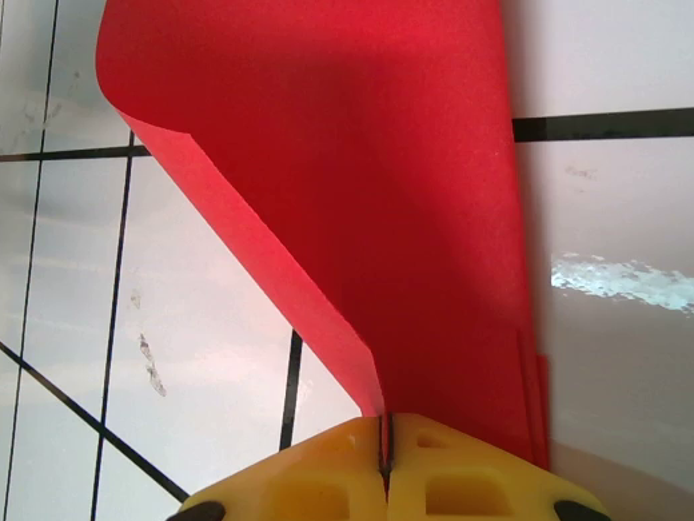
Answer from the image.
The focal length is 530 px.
[INFO] the surface at x=296, y=36 camera distance (m): 0.101
[INFO] distance camera to the surface at x=399, y=432 (m): 0.082
[INFO] real distance the surface at x=399, y=432 to the surface at x=71, y=104 (m): 0.221
[INFO] distance the surface at x=296, y=36 to the surface at x=331, y=132 (m): 0.021
